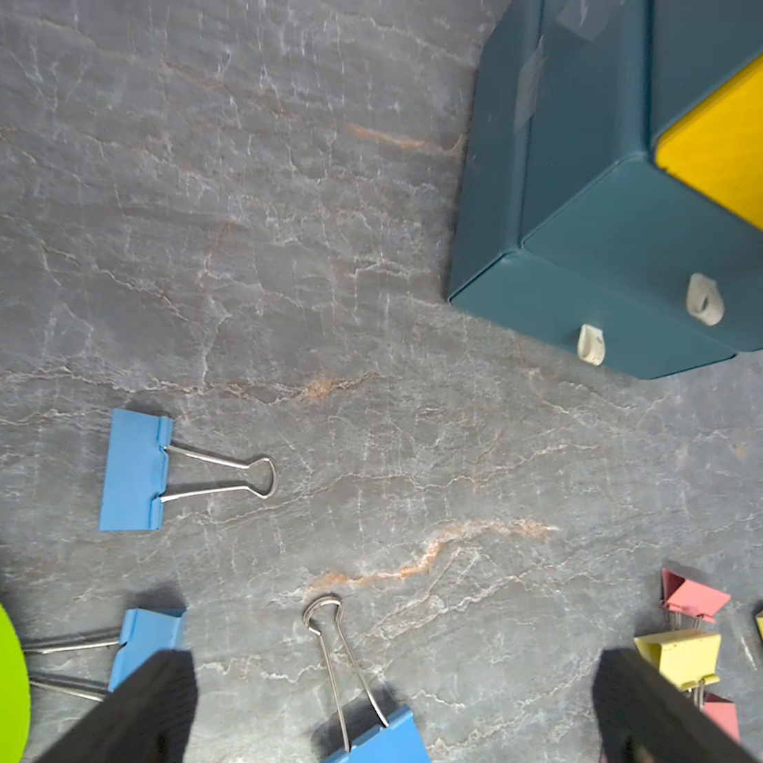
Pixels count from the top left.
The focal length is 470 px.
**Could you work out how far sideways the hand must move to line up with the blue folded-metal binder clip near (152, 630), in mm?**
Roughly 104 mm left for the blue folded-metal binder clip near (152, 630).

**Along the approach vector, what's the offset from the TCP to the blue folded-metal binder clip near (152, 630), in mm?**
82 mm in the pointing direction.

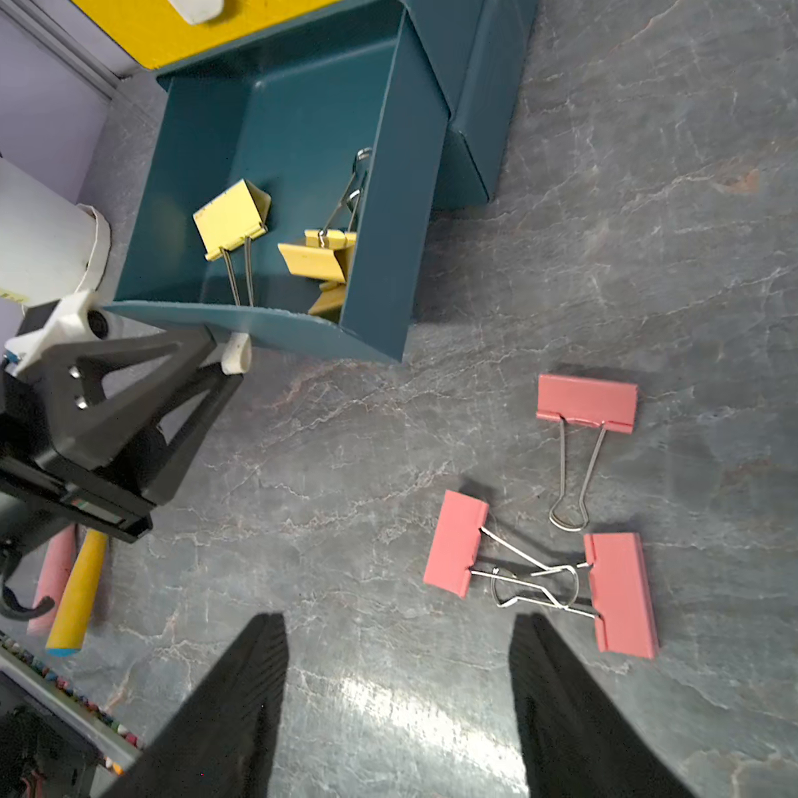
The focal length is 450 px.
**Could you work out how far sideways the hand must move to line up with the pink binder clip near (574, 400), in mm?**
Roughly 99 mm right for the pink binder clip near (574, 400).

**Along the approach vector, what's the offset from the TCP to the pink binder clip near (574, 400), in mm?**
160 mm in the pointing direction.

